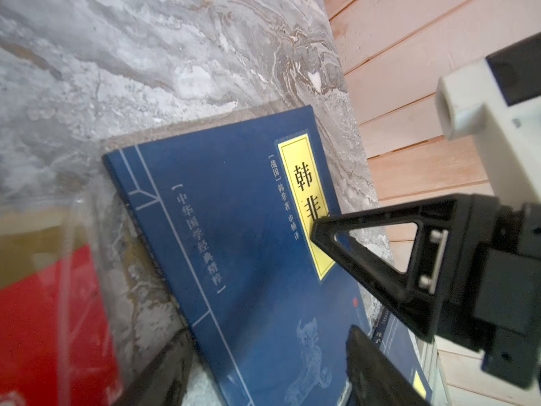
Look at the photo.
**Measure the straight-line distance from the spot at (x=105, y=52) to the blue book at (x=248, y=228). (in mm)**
roughly 91 mm

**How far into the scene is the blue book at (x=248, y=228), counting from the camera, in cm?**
roughly 11.7 cm

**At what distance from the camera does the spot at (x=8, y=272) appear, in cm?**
roughly 6.4 cm

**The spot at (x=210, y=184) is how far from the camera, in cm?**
roughly 10.5 cm

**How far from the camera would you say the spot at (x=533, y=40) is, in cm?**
roughly 11.1 cm

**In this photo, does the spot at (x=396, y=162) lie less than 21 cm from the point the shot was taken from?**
no

